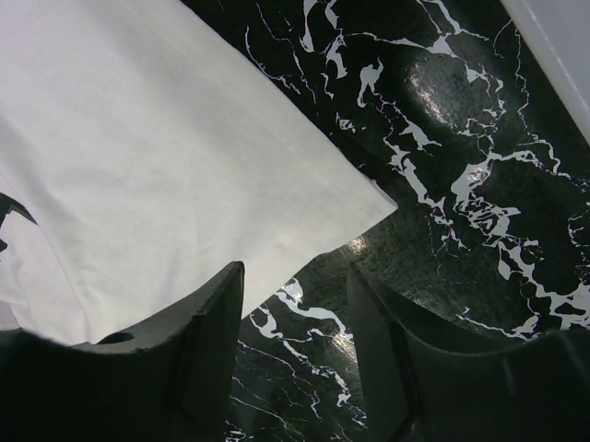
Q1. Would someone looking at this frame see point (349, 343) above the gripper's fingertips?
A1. Nope

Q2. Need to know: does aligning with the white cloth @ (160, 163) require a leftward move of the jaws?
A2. Yep

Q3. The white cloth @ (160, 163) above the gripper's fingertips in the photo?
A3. Yep

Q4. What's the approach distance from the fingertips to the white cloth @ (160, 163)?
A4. 91 millimeters

